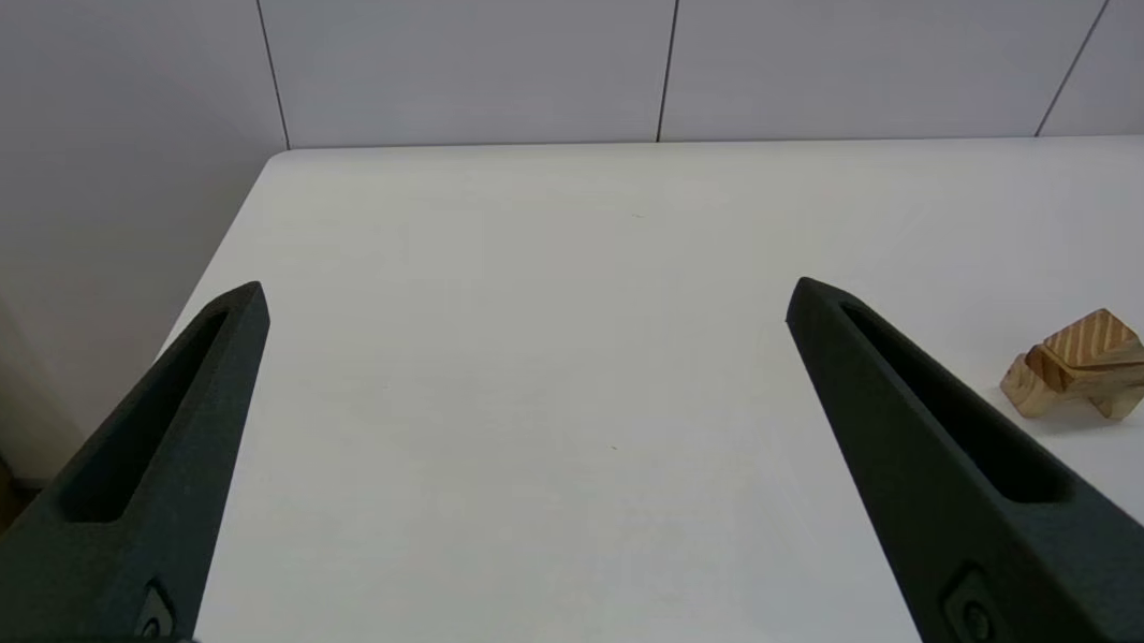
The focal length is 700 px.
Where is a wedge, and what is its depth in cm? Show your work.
Pixel: (1090, 340)
Edge pixels: (1044, 340), (1124, 418)
Size in the image = sqrt((1124 - 1044)^2 + (418 - 340)^2) = 112 px
Real size: about 6.9 cm
Depth = focal length * real size / size in the image = 700 * 6.9 / 112 = 43.1 cm
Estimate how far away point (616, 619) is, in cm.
33.4
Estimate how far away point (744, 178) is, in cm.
66.9
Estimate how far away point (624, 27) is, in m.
0.65
